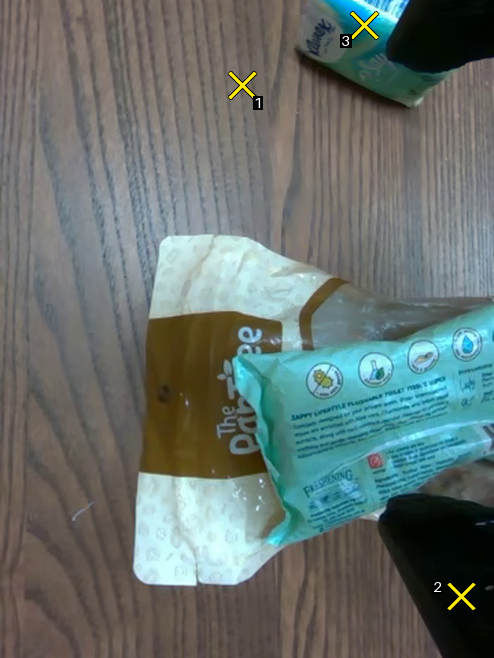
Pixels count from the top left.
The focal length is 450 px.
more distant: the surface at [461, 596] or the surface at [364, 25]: the surface at [364, 25]
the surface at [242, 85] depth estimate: 0.227 m
